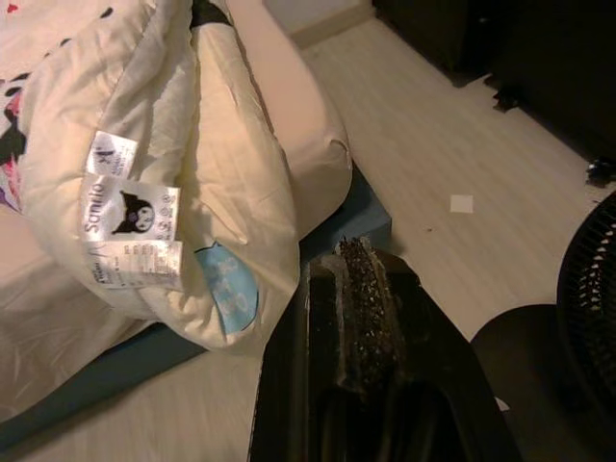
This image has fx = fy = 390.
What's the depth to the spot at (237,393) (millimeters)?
Around 797 mm
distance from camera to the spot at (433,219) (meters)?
Around 0.904 m
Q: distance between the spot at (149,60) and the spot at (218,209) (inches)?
Around 6.7 in
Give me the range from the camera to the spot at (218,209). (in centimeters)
Around 41.1 cm
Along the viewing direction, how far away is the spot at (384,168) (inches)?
Around 39.8 in
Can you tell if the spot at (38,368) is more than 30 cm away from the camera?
Yes
